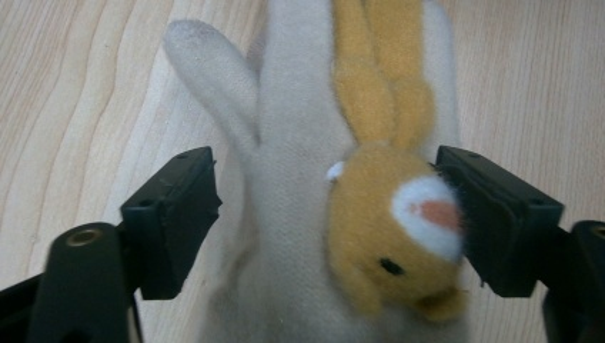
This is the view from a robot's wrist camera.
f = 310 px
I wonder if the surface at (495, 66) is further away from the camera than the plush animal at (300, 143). Yes
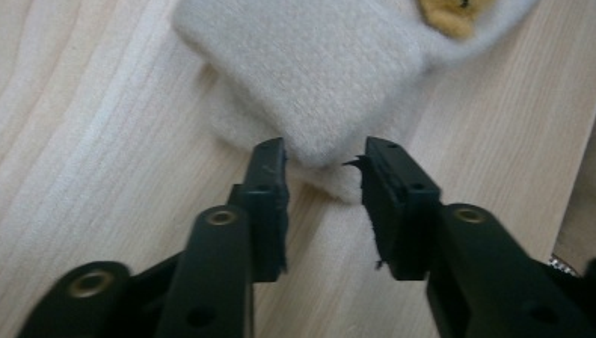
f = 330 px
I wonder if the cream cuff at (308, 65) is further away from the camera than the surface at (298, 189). No
